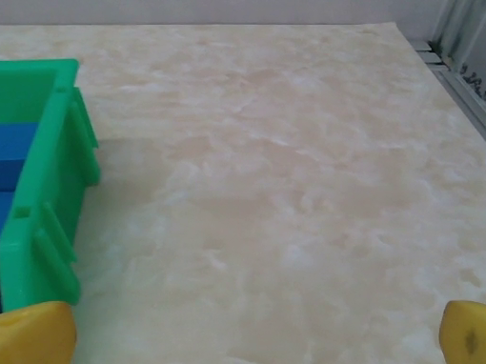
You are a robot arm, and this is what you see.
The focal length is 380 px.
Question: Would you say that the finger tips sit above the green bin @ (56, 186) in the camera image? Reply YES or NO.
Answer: NO.

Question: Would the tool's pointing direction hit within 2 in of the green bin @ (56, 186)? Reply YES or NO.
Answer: NO

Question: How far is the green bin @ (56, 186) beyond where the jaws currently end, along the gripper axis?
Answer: I'd say 107 mm.

